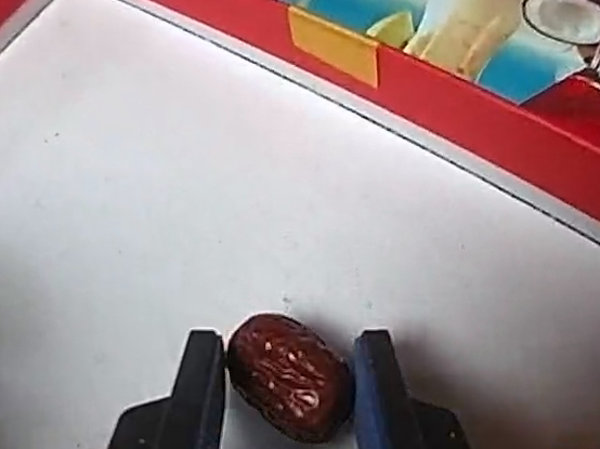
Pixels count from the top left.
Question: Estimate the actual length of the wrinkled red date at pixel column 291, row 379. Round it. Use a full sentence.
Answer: At its longest, the wrinkled red date at pixel column 291, row 379 measures roughly 3 cm.

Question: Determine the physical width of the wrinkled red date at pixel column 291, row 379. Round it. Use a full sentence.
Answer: In reality, the wrinkled red date at pixel column 291, row 379 is 2 cm wide.

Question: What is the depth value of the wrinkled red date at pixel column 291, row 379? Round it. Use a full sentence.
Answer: The distance from the camera to the wrinkled red date at pixel column 291, row 379 is 12 cm.

